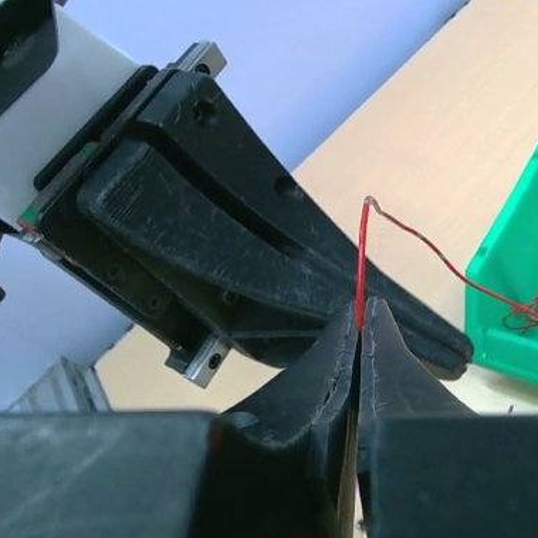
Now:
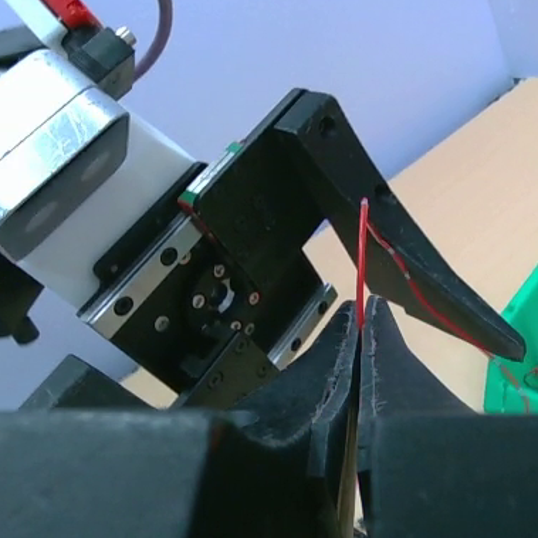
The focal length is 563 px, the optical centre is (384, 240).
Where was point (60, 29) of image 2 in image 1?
moved
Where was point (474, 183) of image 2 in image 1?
[436, 112]
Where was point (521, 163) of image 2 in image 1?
[484, 86]
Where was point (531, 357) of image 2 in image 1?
[508, 296]
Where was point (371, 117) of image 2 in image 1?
[320, 50]
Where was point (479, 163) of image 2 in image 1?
[439, 90]
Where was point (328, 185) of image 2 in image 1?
moved
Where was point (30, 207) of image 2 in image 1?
moved
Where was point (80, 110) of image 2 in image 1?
moved
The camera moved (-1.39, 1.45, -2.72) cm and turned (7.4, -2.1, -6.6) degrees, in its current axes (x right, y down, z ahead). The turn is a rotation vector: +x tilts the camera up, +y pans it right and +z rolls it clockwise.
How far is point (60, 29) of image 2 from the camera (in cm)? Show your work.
Same point in image 1: it moved, so can't triangulate
Estimated depth ≈ 13.6 cm
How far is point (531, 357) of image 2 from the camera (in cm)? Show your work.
Same point in image 1: (508, 296)
Lens distortion: small
With the camera's turn undone = (508, 296) rotated by (-7.4, 2.1, 6.6) degrees = (521, 387)
Shift in y = 387 - 357 = 30 px
Pixels from centre = 387 - 240 = 147 px
Depth = (focal length * move down - pixels from centre * move ahead) / shift = (563 * 1.45 - 147 * (-2.72)) / 30 = (816.35 - (-399.84)) / 30 = 1216.19 / 30 = 40.5 cm
